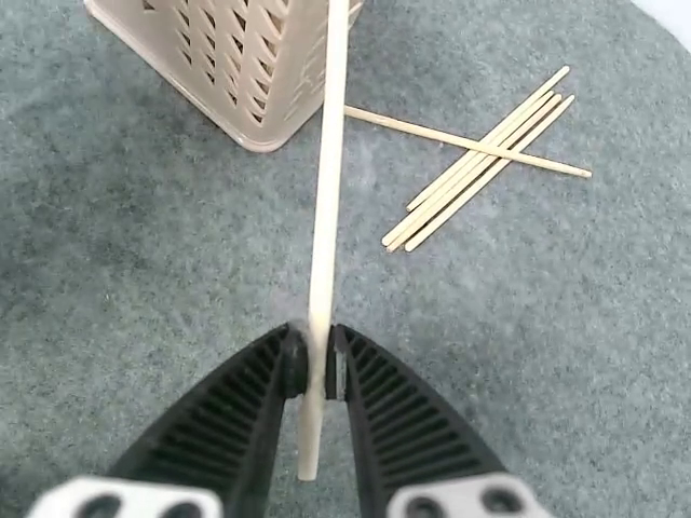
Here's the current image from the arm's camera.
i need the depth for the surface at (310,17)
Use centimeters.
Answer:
That's 19.5 centimeters.
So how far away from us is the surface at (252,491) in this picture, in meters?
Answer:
Its depth is about 0.087 meters.
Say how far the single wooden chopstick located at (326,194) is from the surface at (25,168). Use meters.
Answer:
Approximately 0.209 meters.
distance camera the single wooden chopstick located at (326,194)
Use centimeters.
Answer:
Its depth is about 13.3 centimeters.
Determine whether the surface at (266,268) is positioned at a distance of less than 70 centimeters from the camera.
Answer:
Yes.
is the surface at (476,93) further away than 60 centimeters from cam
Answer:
No.
